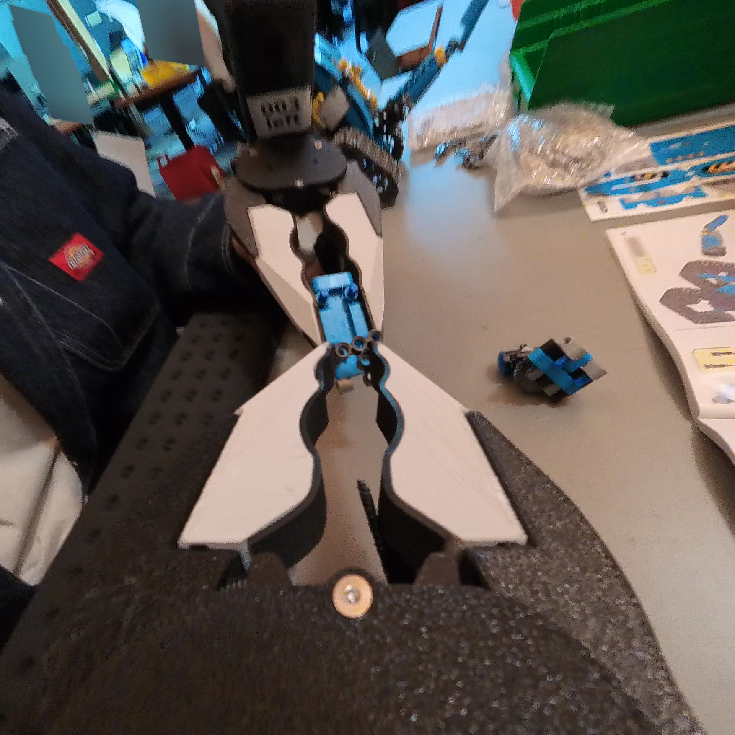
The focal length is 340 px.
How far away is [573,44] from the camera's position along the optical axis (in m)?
0.34

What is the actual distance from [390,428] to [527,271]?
25.0 cm

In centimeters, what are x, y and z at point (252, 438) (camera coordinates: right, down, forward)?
(-2.9, 1.8, 8.4)

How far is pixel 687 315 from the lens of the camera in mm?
222

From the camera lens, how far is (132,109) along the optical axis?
3.39 metres

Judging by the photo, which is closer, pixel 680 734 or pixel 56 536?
pixel 680 734

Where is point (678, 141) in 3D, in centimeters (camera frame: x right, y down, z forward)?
(30.7, -22.2, 35.5)

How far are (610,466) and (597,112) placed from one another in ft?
1.26

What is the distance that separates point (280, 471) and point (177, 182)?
11.996 feet

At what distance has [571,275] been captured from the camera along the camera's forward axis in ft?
0.92

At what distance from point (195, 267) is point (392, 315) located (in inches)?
7.73

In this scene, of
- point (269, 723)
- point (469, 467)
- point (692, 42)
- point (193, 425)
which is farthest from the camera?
point (692, 42)

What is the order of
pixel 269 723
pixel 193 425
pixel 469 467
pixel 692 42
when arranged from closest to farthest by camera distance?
pixel 269 723
pixel 469 467
pixel 193 425
pixel 692 42

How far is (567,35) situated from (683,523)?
42.5 cm

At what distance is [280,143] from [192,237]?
0.15m

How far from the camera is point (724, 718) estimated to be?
0.400 ft

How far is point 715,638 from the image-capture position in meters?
0.14

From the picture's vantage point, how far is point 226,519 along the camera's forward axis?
65 millimetres

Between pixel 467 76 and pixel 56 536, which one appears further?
pixel 467 76

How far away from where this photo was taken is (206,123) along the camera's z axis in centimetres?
356.7

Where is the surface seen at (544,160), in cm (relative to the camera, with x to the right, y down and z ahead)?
(16.4, -19.2, 33.1)

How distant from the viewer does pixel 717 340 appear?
20.1 cm
